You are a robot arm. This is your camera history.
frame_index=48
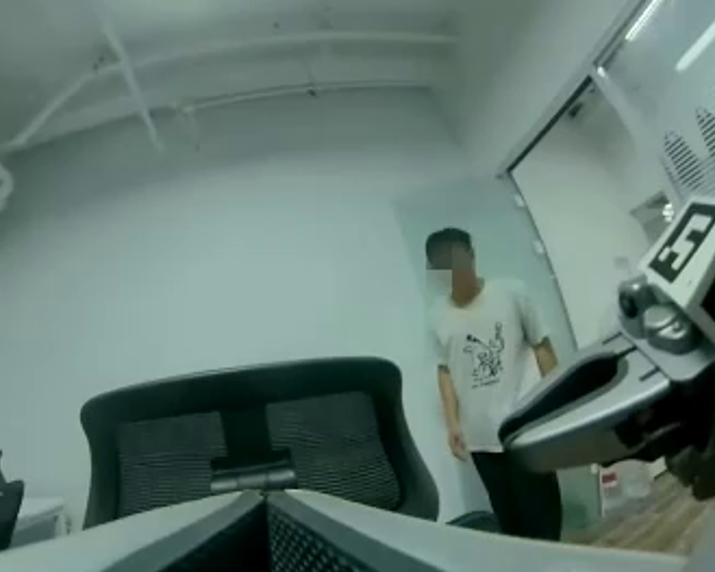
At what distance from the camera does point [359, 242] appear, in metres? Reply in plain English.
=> The depth is 2.17 m.
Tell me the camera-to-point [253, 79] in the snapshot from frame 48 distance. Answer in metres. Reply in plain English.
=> Estimated at 2.28 m.
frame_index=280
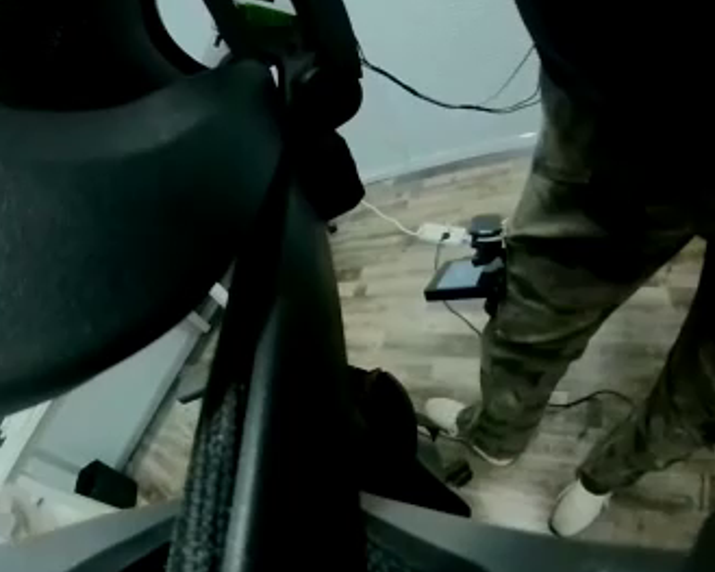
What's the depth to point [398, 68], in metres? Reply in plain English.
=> That's 1.73 m.
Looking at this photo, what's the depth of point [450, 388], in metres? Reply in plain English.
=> Somewhere near 1.09 m.
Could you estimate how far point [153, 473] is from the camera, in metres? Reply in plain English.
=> Roughly 1.30 m.
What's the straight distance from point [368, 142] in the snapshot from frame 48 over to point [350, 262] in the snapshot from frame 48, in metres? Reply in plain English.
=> Straight line: 1.04 m.
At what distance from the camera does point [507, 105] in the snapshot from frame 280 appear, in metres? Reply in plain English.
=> Roughly 1.69 m.
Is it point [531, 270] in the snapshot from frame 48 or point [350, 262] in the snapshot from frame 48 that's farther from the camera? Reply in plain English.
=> Point [531, 270] in the snapshot from frame 48 sits farther back.
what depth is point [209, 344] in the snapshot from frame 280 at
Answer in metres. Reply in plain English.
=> Its depth is about 1.88 m.
